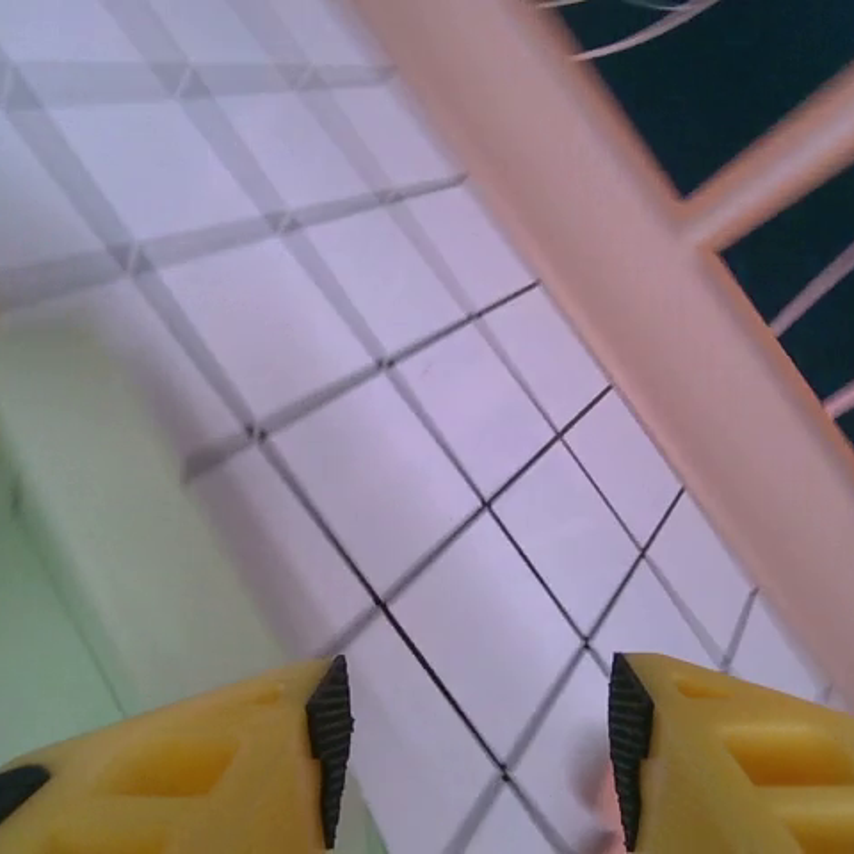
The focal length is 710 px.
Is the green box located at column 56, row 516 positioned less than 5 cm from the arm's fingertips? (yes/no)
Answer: no
